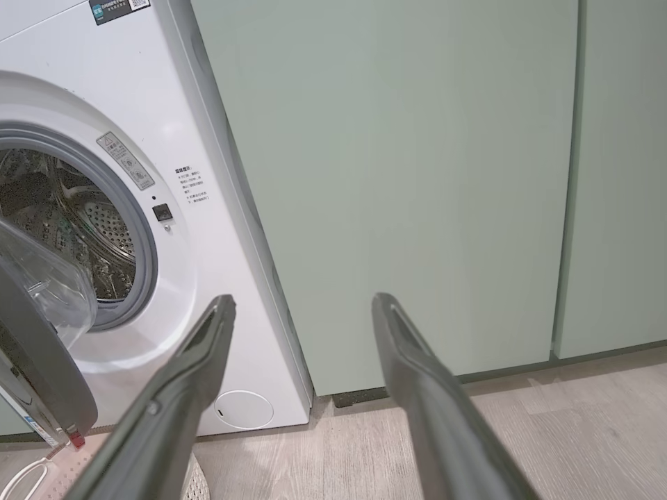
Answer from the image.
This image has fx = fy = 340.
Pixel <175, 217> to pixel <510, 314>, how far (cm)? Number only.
54.6

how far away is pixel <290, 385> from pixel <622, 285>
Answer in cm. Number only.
56.5

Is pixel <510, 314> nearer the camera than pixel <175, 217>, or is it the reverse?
pixel <175, 217>

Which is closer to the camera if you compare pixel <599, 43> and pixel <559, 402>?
pixel <599, 43>

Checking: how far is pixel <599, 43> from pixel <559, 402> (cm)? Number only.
57.0

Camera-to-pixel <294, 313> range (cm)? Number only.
54.9

